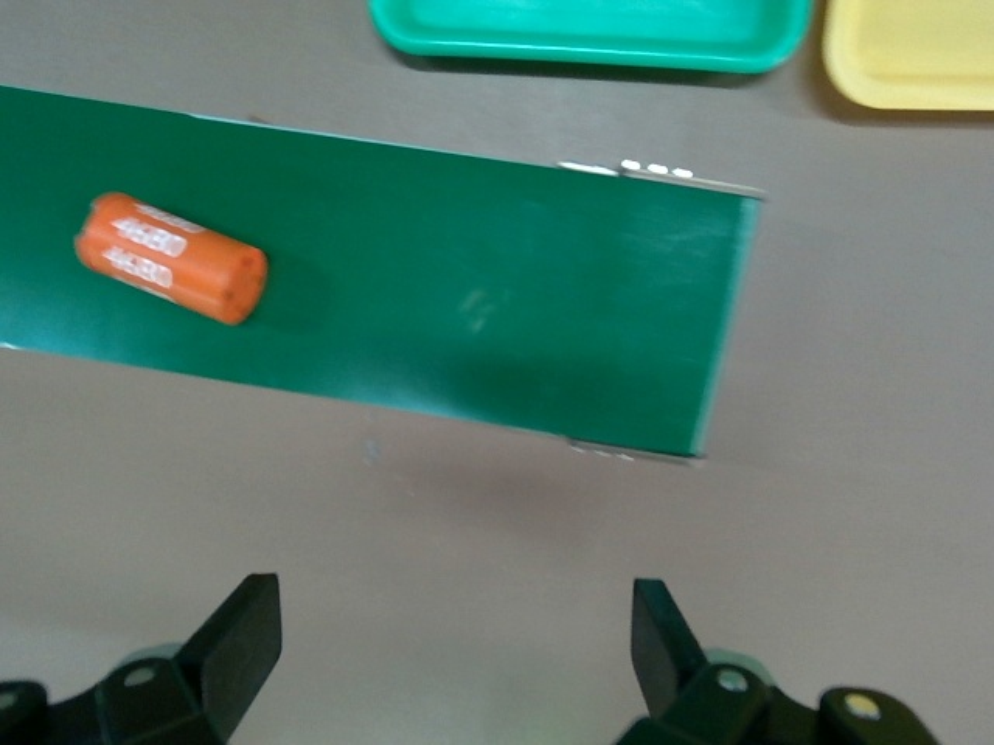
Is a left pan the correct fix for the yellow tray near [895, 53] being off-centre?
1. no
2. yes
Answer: 1. no
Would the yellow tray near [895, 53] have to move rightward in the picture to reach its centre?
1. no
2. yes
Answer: 1. no
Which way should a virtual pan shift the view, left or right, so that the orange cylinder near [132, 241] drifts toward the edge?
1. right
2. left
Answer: 1. right
